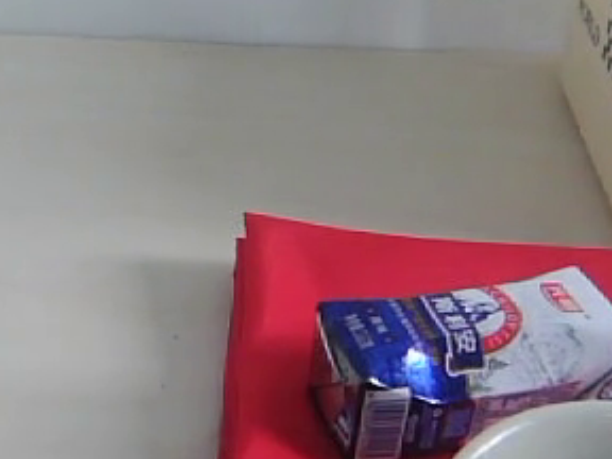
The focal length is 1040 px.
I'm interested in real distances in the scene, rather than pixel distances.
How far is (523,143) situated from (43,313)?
0.924ft

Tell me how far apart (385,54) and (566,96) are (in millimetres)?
119

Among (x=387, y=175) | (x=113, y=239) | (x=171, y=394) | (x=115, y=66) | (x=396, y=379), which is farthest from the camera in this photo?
(x=115, y=66)

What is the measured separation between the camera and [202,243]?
0.477 m

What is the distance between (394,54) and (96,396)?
35.6 centimetres

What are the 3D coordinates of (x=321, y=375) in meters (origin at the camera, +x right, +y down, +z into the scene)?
(0.006, 0.051, 0.368)

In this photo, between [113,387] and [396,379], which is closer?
[396,379]

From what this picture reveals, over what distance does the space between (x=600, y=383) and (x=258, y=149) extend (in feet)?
0.811

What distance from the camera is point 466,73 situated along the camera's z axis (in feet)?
2.124

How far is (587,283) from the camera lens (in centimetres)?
38.3

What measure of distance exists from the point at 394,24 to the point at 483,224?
0.208m

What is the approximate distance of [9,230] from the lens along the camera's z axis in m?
0.476

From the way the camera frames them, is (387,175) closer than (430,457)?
No

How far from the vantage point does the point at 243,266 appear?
433mm

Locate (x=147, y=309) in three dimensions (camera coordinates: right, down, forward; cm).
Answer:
(-6.6, 3.3, 43.3)

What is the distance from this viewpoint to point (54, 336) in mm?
413

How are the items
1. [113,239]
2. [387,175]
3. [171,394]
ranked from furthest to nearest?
[387,175] → [113,239] → [171,394]

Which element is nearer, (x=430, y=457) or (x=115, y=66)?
(x=430, y=457)

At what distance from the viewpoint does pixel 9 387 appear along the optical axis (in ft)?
1.266

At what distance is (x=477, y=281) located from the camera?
431mm

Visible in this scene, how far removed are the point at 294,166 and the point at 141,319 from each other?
0.489 feet

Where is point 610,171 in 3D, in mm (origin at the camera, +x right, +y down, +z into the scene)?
(144, -27, 513)

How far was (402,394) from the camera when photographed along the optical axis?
1.105ft
